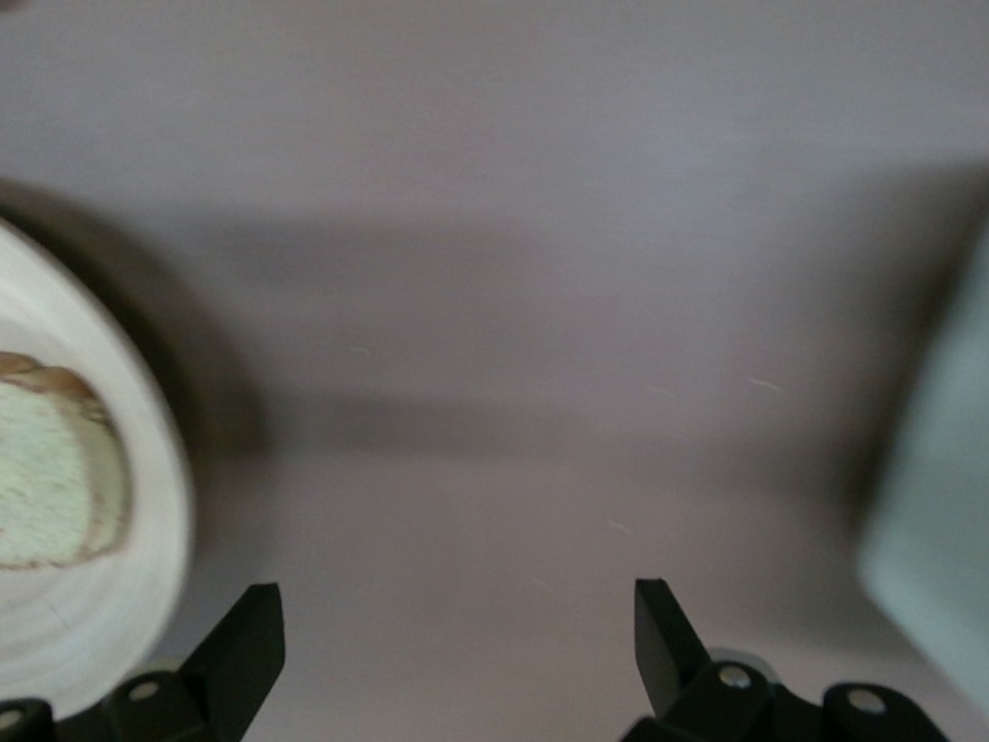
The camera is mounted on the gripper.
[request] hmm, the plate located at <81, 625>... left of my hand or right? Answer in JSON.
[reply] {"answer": "left"}
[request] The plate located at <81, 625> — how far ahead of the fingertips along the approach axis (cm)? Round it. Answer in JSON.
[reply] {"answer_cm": 15}
